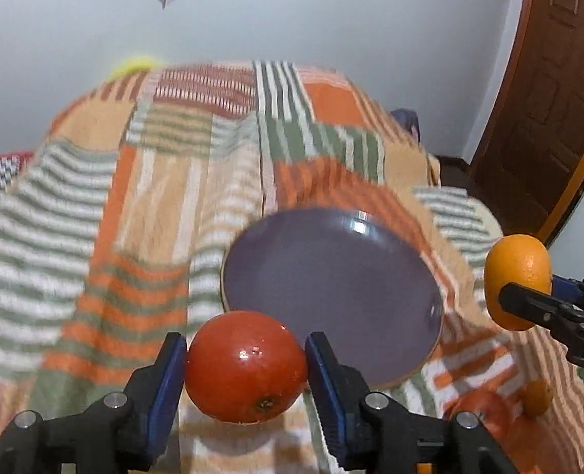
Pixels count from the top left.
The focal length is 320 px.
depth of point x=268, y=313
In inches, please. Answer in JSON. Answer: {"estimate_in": 9.1}
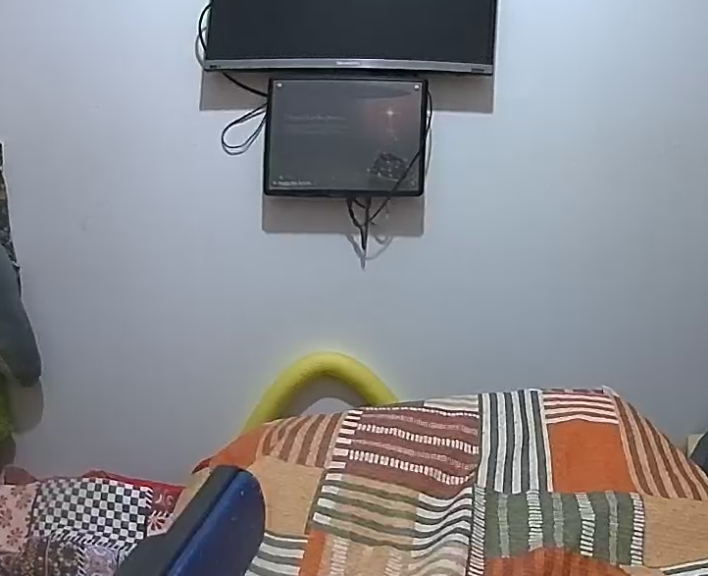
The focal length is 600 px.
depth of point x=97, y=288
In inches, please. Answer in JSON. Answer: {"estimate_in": 61.3}
